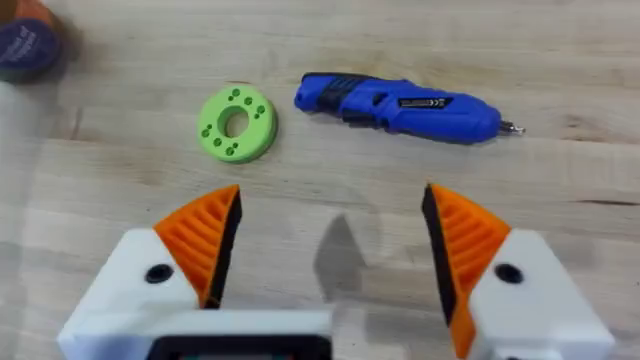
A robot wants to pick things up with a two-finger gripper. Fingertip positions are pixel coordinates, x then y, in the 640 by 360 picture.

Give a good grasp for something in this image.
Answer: [[384, 142], [399, 76]]

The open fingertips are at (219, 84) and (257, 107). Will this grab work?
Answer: No

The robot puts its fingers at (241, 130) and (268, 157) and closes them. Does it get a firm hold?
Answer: Yes

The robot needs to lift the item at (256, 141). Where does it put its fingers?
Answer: [[240, 125], [270, 91]]

